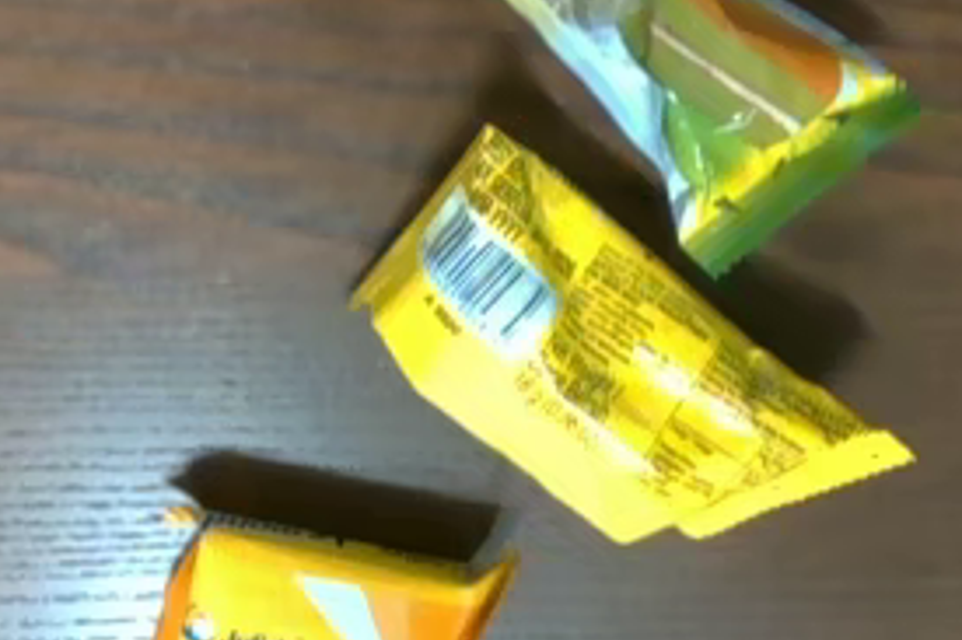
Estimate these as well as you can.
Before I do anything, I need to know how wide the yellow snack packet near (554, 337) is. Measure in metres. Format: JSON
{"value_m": 0.05}
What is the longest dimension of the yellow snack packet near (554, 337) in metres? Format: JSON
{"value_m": 0.09}
